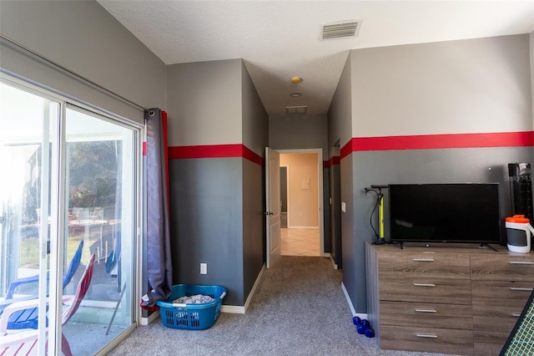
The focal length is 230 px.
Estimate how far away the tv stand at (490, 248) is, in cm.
200.0
